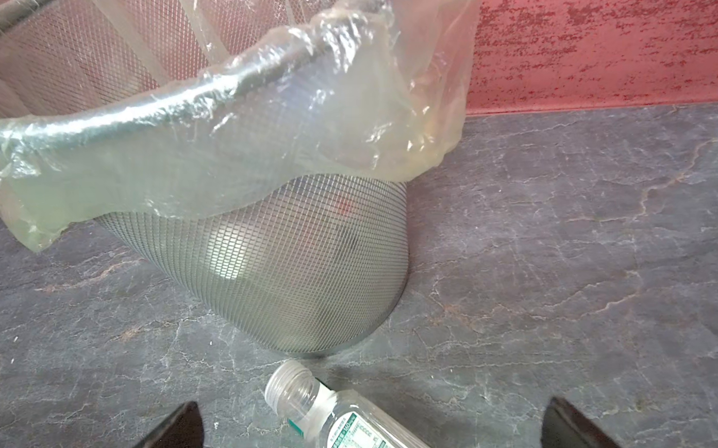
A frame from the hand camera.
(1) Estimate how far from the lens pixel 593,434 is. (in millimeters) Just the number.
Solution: 75
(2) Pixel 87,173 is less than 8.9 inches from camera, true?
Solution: yes
